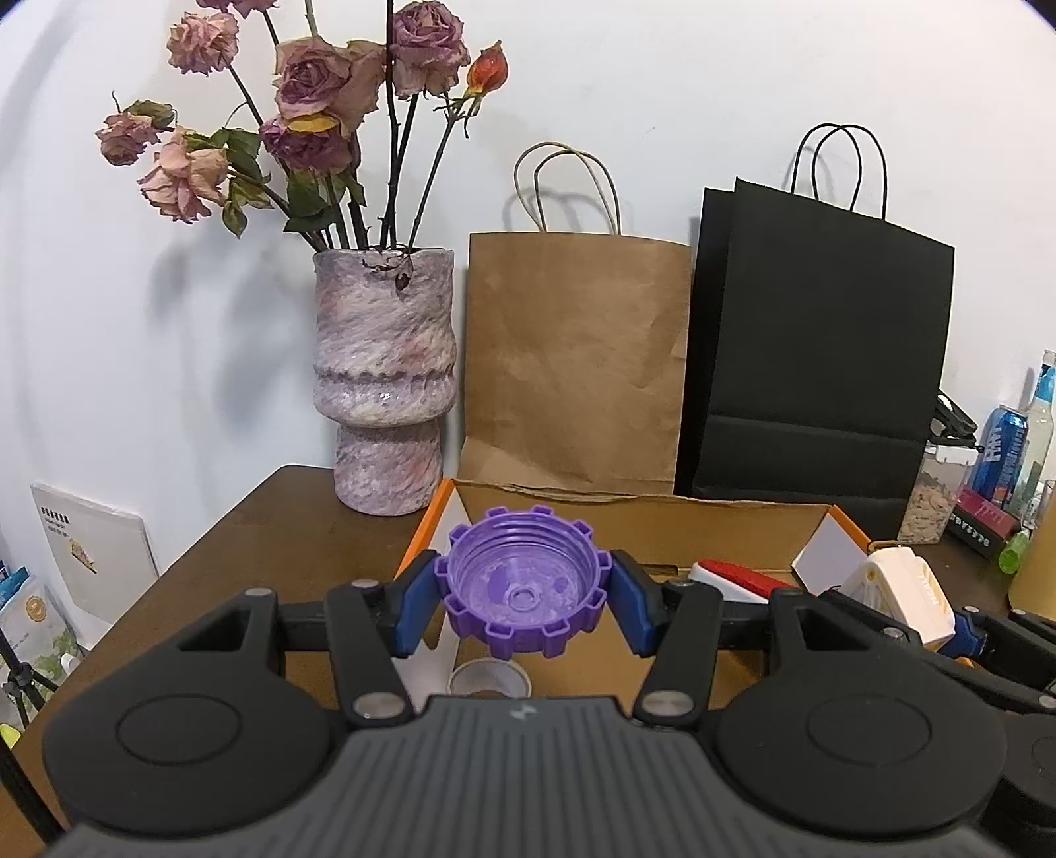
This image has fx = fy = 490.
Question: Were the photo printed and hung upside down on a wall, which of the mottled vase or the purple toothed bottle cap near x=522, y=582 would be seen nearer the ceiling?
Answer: the purple toothed bottle cap

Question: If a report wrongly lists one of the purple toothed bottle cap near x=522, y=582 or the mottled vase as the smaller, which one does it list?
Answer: the mottled vase

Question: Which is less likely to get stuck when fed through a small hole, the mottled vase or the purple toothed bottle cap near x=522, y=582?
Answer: the purple toothed bottle cap

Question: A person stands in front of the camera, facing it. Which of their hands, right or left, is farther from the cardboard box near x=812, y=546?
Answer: right

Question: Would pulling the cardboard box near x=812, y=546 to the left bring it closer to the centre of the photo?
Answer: yes

